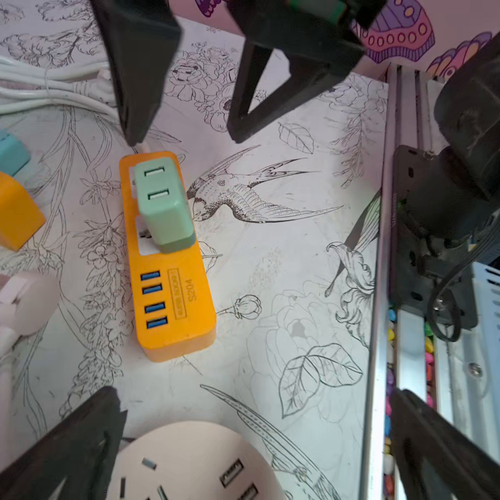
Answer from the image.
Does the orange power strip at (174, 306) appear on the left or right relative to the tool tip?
It's left for the orange power strip at (174, 306).
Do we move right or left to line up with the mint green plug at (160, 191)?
Going by the photo, left.
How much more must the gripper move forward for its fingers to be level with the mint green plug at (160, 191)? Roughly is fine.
4 inches from the fingertips.
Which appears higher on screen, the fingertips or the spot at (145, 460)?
The fingertips are higher in the picture.
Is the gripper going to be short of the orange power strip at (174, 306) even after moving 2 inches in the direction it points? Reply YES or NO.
YES.
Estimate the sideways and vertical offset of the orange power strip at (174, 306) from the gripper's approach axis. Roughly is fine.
Move 2 inches to the left and 1 inch down.
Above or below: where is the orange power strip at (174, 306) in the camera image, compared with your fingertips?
In the camera image, the orange power strip at (174, 306) is above the fingertips.
